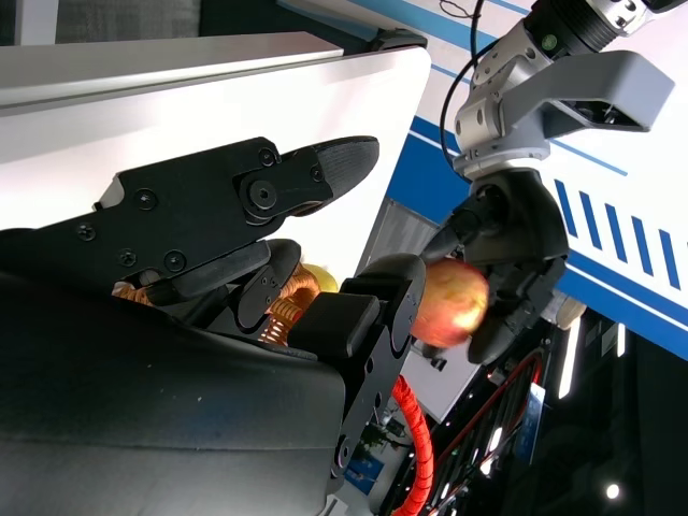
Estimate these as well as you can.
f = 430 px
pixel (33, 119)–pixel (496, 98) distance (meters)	0.30
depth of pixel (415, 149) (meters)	1.18
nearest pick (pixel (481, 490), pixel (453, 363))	pixel (453, 363)
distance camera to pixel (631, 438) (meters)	3.08
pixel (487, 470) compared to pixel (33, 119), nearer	pixel (33, 119)
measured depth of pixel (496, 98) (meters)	0.32
